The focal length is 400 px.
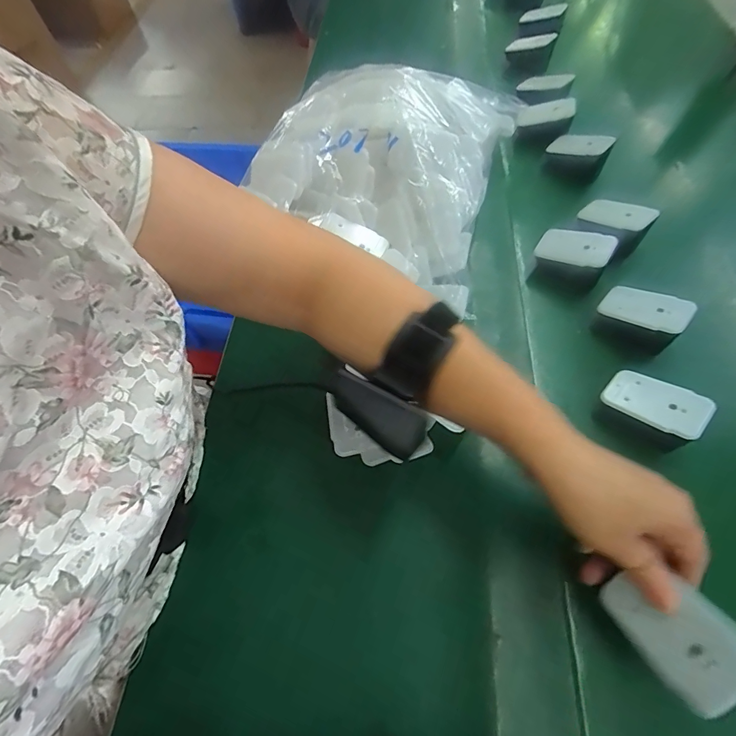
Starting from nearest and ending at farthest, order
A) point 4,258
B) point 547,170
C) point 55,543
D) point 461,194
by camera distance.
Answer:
point 4,258 → point 55,543 → point 461,194 → point 547,170

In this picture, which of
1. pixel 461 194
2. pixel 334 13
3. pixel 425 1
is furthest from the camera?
pixel 334 13

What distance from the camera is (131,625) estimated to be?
277 millimetres

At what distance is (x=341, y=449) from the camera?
326 millimetres

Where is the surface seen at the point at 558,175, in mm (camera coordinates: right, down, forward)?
(242, -245, 505)

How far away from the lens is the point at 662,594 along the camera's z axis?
0.23m

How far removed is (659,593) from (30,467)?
33.0 cm

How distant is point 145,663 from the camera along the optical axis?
273 mm

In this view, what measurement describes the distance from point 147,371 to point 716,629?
1.088 feet

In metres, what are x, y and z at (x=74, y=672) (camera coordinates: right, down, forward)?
(-0.134, 0.140, 0.182)

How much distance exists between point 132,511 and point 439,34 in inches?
38.75

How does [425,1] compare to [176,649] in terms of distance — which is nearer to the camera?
[176,649]

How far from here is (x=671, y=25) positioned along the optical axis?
72.7 cm

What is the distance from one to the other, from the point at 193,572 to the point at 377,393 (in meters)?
0.20

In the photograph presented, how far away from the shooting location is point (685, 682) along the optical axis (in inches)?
8.34

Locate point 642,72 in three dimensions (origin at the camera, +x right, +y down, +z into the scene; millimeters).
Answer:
(590, -635, 854)

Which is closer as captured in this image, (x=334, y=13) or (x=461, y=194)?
(x=461, y=194)

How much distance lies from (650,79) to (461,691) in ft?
3.75

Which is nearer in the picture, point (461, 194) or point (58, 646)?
point (58, 646)

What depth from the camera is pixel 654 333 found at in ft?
1.16

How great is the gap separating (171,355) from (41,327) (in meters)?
0.06

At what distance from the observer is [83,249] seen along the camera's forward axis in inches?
6.62

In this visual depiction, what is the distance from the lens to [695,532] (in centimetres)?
21.8
